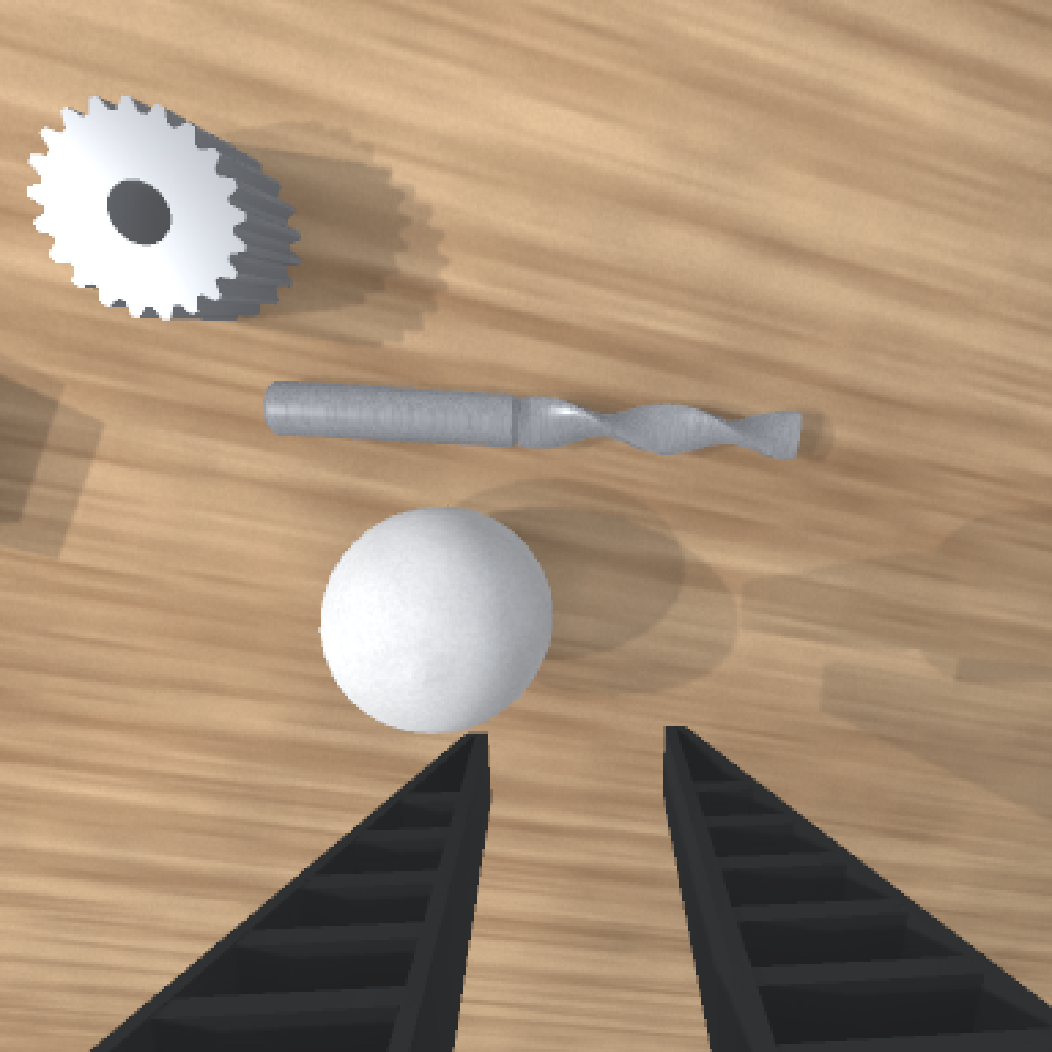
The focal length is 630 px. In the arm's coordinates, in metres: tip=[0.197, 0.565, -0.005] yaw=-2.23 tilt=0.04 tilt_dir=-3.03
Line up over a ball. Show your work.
Ball: at (436, 620)
Spot straight below the gripper: (568, 604)
Error right in the image ≈ -0.021 m
Error up in the image ≈ 0.016 m (measured parallel to the ground, though from here the point appears below the landing spot)
Image right, in the arm's axes = (cos(yaw), sin(yaw)) = (cos(-2.23), sin(-2.23)) = (-0.612, -0.790)
Image up, in the arm's axes = (-sin(yaw), cos(yaw)) = (0.790, -0.612)
Move = error right × image right + error up × image up = -0.021 × (-0.612, -0.790) + 0.016 × (0.790, -0.612) = (0.025, 0.007) m
Goal = tip + move = (0.197, 0.565) + (0.025, 0.007) = (0.222, 0.572) m
Length of the move = √(0.025² + 0.007²) = 0.026 m
Lined up before the move (within 0.02 m)? 0.026 ≥ 0.02, so no
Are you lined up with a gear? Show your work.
Gear: at (127, 215)
Spot straight below the gripper: (568, 604)
Error right in the image ≈ -0.068 m
Error up in the image ≈ 0.079 m
Image right, in the arm's axes = (cos(yaw), sin(yaw)) = (cos(-2.23), sin(-2.23)) = (-0.612, -0.790)
Image up, in the arm's axes = (-sin(yaw), cos(yaw)) = (0.790, -0.612)
Move = error right × image right + error up × image up = -0.068 × (-0.612, -0.790) + 0.079 × (0.790, -0.612) = (0.104, 0.005) m
Goal = tip + move = (0.197, 0.565) + (0.104, 0.005) = (0.301, 0.570) m
Length of the move = √(0.104² + 0.005²) = 0.104 m
Lined up (within 0.02 m)? 0.104 ≥ 0.02, so no
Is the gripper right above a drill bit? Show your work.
Drill bit: at (510, 420)
Spot straight below the gripper: (568, 604)
Error right in the image ≈ -0.010 m
Error up in the image ≈ 0.044 m
Image right, in the arm's axes = (cos(yaw), sin(yaw)) = (cos(-2.23), sin(-2.23)) = (-0.612, -0.790)
Image up, in the arm's axes = (-sin(yaw), cos(yaw)) = (0.790, -0.612)
Move = error right × image right + error up × image up = -0.010 × (-0.612, -0.790) + 0.044 × (0.790, -0.612) = (0.041, -0.019) m
Goal = tip + move = (0.197, 0.565) + (0.041, -0.019) = (0.238, 0.546) m
Length of the move = √(0.041² + (-0.019)²) = 0.045 m
Lined up (within 0.02 m)? 0.045 ≥ 0.02, so no
